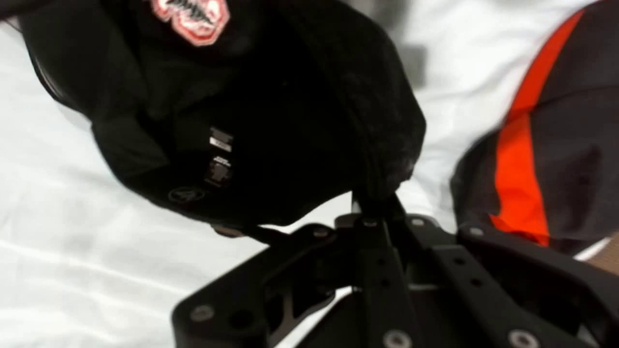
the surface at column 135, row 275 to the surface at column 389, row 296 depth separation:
0.287 metres
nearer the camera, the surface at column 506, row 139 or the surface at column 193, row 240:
the surface at column 506, row 139
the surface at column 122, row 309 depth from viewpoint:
0.388 metres
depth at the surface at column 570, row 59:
0.294 metres
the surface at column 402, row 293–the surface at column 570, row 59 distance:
0.311 metres
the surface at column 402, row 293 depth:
0.086 metres
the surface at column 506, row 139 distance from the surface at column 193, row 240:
0.308 metres
